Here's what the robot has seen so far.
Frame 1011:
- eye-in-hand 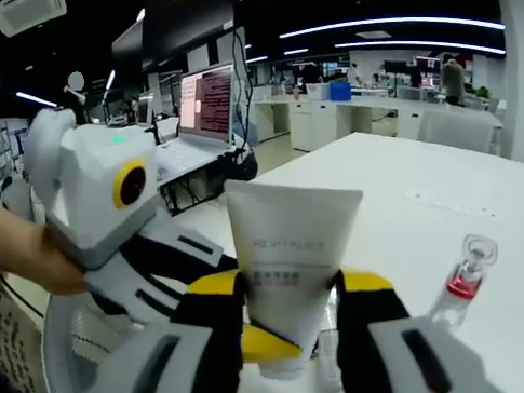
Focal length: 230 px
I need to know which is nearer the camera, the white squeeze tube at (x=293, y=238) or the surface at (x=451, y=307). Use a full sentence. Depth-wise, of the white squeeze tube at (x=293, y=238) and the surface at (x=451, y=307), the nearer is the white squeeze tube at (x=293, y=238).
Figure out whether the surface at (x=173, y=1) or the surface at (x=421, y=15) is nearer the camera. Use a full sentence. When the surface at (x=421, y=15) and the surface at (x=173, y=1) are compared by distance to the camera, the closer is the surface at (x=173, y=1).
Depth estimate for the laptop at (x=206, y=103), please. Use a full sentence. In camera coordinates, the laptop at (x=206, y=103) has a depth of 641 millimetres.
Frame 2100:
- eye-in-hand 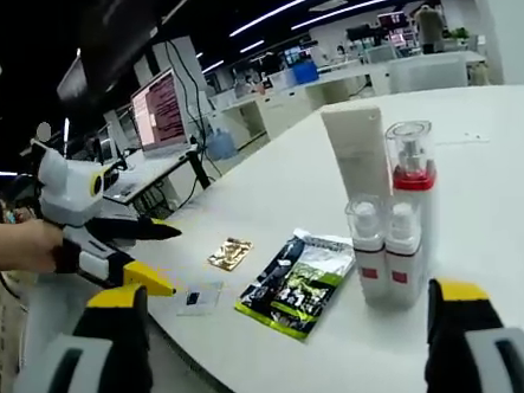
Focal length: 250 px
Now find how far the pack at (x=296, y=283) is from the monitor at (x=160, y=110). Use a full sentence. The direct distance between the monitor at (x=160, y=110) and the pack at (x=296, y=283) works out to 644 millimetres.
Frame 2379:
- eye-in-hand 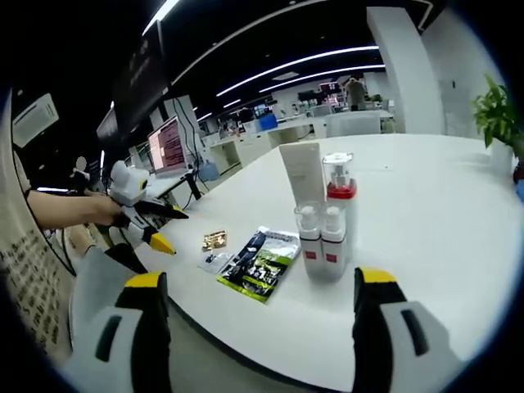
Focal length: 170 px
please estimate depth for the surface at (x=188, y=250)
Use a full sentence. Looking through the camera, the surface at (x=188, y=250) is about 391 millimetres away.
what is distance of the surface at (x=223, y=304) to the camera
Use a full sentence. As far as I can tell, the surface at (x=223, y=304) is 231 millimetres from the camera.
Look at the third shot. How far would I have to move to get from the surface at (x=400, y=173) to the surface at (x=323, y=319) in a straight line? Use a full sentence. Going straight from the surface at (x=400, y=173) to the surface at (x=323, y=319) covers 471 millimetres.
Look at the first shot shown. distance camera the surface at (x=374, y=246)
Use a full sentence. The range from the camera to the surface at (x=374, y=246) is 384 millimetres.
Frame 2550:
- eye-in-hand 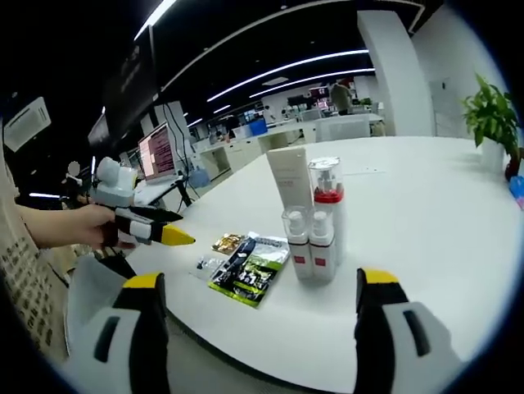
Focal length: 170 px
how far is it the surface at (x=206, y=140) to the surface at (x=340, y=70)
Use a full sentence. The estimated distance from the surface at (x=340, y=70) to the surface at (x=206, y=140) is 4617 millimetres.
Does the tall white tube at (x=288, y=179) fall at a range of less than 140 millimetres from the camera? no
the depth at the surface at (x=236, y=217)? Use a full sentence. The scene depth at the surface at (x=236, y=217) is 484 millimetres.
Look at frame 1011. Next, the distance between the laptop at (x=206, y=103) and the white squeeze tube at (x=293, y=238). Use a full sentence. The distance from the laptop at (x=206, y=103) to the white squeeze tube at (x=293, y=238) is 644 millimetres.
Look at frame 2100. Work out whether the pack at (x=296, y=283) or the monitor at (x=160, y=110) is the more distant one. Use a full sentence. Of the two, the pack at (x=296, y=283) and the monitor at (x=160, y=110), the farther is the monitor.
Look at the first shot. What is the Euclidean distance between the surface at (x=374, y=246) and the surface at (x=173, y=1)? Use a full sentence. Measured in 3D, the distance from the surface at (x=374, y=246) to the surface at (x=173, y=1) is 821 millimetres.
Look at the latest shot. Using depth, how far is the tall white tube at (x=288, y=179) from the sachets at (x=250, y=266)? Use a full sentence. The 3D distance between the tall white tube at (x=288, y=179) and the sachets at (x=250, y=266) comes to 175 millimetres.
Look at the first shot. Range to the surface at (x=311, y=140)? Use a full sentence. From the lens, the surface at (x=311, y=140) is about 2947 millimetres away.
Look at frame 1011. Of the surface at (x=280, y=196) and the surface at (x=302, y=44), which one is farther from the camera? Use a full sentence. Given the surface at (x=302, y=44) and the surface at (x=280, y=196), the farther one from the lens is the surface at (x=302, y=44).
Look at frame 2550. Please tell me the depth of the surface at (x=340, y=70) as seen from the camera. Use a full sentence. From where the picture was taken, the surface at (x=340, y=70) is about 3851 millimetres away.
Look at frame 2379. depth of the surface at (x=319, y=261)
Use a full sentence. The distance between the lens and the surface at (x=319, y=261) is 209 millimetres.
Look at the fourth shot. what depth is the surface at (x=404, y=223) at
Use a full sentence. Looking through the camera, the surface at (x=404, y=223) is about 248 millimetres away.
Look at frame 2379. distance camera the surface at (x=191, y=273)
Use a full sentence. The range from the camera to the surface at (x=191, y=273) is 315 millimetres.
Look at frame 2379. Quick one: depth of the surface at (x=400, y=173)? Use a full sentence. The scene depth at the surface at (x=400, y=173) is 391 millimetres.
